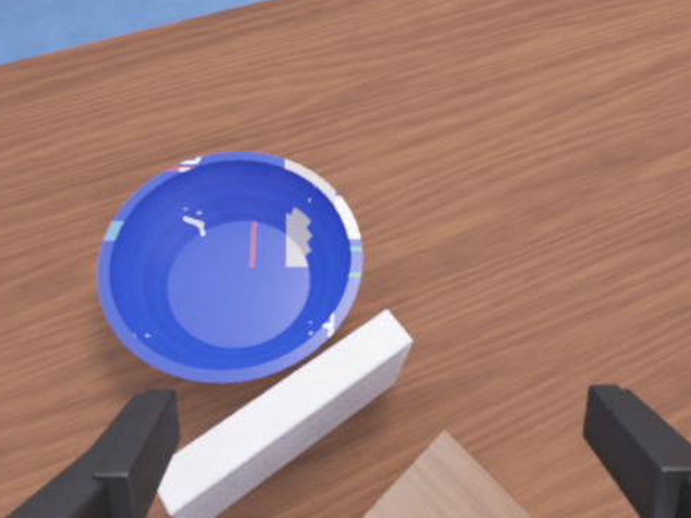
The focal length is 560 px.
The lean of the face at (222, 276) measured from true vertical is 90°.
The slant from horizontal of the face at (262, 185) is 55°.
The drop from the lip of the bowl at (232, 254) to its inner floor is 3 cm.
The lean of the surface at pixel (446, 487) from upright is 90°.
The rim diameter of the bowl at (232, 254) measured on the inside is 10 cm.
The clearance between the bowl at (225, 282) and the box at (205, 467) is 1 cm.
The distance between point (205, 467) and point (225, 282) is 10 cm.
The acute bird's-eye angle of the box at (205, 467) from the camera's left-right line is 37°.
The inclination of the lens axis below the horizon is 61°.
